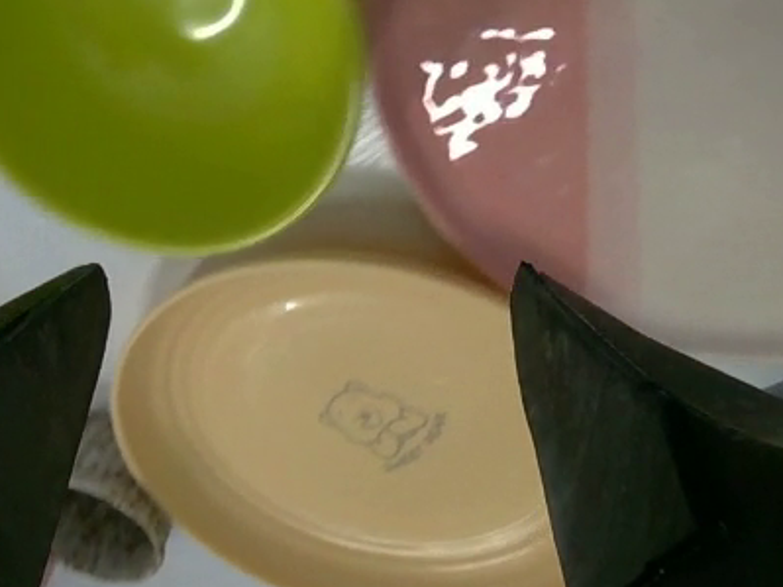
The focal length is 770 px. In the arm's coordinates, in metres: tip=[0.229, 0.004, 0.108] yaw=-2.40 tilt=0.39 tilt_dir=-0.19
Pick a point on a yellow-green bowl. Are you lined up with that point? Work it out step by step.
Yellow-green bowl: pixel (142, 24)
Where the gripper would land: (393, 92)
Offset right in the image ≈ -0.070 m
Offset up in the image ≈ 0.018 m
Image right, in the arm's axes = (cos(yaw), sin(yaw)) = (cos(-2.40), sin(-2.40)) = (-0.737, -0.675)
Image up, in the arm's axes = (-sin(yaw), cos(yaw)) = (0.675, -0.737)
Move = offset right · image right + offset up · image up = -0.070 · (-0.737, -0.675) + 0.018 · (0.675, -0.737) = (0.064, 0.034) m
New position = tip + move = (0.229, 0.004) + (0.064, 0.034) = (0.293, 0.038) m
Distance to move = √(0.064² + 0.034²) = 0.072 m
Lined up (within 0.02 m)? 0.072 ≥ 0.02, so no
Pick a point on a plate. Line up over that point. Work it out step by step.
Plate: pixel (320, 411)
Where the gripper would land: (393, 92)
Offset right in the image ≈ -0.024 m
Offset up in the image ≈ -0.145 m
Image right, in the arm's axes = (cos(yaw), sin(yaw)) = (cos(-2.40), sin(-2.40)) = (-0.737, -0.675)
Image up, in the arm's axes = (-sin(yaw), cos(yaw)) = (0.675, -0.737)
Move = offset right · image right + offset up · image up = -0.024 · (-0.737, -0.675) + (-0.145) · (0.675, -0.737) = (-0.080, 0.123) m
New position = tip + move = (0.229, 0.004) + (-0.080, 0.123) = (0.149, 0.127) m
Distance to move = √((-0.080)² + 0.123²) = 0.147 m
Lined up to begin with (within 0.02 m)? 0.147 ≥ 0.02, so no
